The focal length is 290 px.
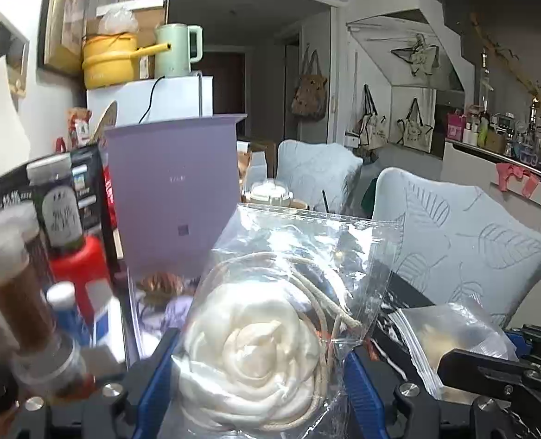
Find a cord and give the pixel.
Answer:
[327,300]

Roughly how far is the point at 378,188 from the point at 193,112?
0.784m

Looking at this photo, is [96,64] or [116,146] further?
[96,64]

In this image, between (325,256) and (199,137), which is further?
(199,137)

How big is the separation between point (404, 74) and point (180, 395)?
2.805 m

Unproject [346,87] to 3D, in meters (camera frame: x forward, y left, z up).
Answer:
(1.987, -0.587, 1.034)

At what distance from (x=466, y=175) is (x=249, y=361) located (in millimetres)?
1890

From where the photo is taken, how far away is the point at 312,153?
989 millimetres

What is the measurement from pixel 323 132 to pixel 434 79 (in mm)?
1360

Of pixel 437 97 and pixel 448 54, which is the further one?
pixel 437 97

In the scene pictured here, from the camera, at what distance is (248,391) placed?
8.5 cm

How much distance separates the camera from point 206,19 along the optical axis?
2.247 meters

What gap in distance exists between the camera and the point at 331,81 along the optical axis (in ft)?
6.491

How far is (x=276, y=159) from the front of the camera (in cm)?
113.3

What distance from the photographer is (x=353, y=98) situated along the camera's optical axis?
2042 mm

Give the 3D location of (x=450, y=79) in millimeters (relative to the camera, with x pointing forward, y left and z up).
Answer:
(2253, -1842, 1513)

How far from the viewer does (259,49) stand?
133.47 inches

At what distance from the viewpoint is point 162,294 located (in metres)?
0.401
